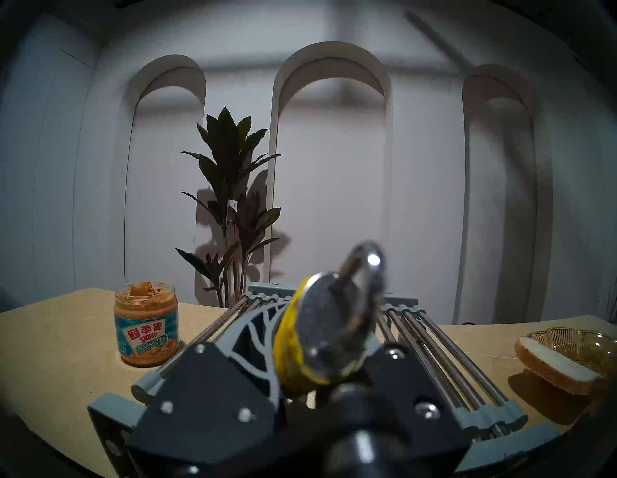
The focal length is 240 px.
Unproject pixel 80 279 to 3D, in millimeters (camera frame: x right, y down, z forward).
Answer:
(-1928, 370, 1716)

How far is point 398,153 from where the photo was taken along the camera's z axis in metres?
1.451

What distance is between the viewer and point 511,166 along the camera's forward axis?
61.06 inches

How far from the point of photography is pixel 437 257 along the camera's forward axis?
145.8 cm

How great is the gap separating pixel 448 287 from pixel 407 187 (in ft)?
2.340

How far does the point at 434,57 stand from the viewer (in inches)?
54.87

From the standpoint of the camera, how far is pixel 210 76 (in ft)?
5.019

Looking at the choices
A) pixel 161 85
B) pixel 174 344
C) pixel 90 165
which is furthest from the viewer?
pixel 161 85

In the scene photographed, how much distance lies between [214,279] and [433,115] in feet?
5.690

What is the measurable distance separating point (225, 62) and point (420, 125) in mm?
1418

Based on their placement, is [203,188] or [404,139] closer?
[404,139]

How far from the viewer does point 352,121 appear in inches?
64.86

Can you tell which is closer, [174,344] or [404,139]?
[174,344]

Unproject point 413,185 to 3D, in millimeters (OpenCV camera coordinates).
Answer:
(707, -331, 1452)

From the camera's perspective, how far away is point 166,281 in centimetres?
181.8

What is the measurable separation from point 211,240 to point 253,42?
144.3 centimetres

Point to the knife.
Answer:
(293, 340)

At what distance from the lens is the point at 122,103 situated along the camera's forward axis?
1619mm
